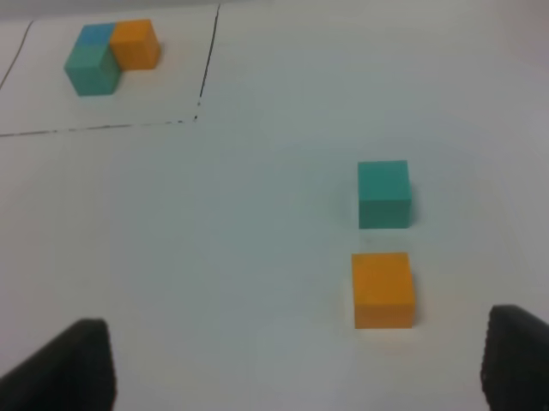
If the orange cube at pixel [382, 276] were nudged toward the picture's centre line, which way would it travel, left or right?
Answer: left
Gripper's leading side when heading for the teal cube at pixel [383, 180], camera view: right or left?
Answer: right
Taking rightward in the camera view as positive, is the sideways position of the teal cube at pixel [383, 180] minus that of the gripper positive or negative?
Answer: positive
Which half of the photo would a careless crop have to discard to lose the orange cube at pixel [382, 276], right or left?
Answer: right
